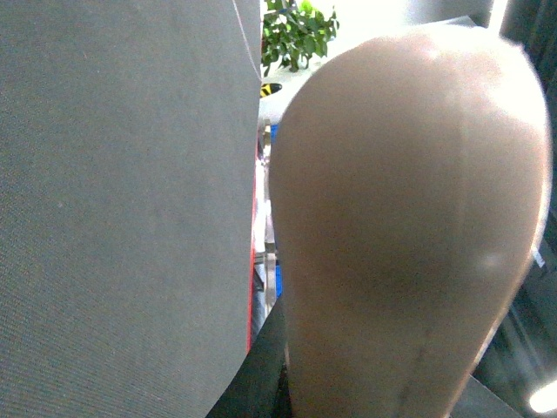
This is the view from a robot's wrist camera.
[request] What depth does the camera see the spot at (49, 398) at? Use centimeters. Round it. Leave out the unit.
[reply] 21
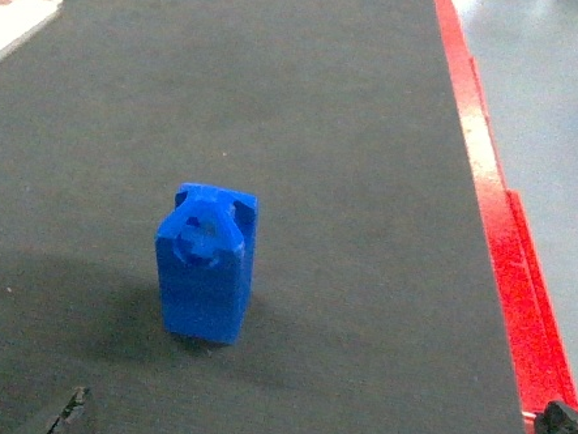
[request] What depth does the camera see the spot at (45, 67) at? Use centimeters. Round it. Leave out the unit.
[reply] 54
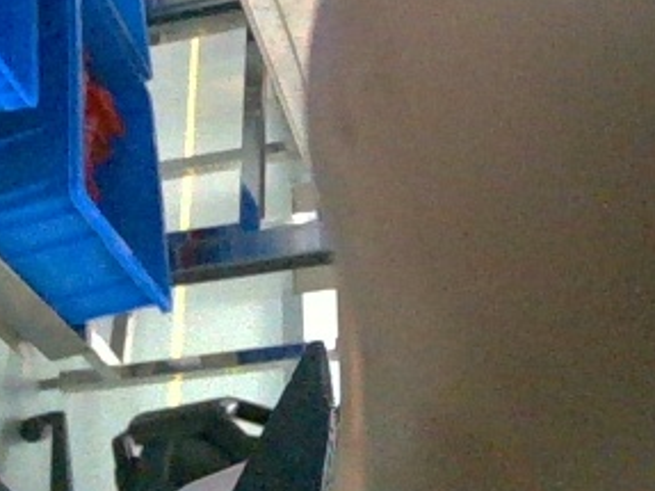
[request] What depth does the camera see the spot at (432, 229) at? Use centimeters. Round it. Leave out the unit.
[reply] 6
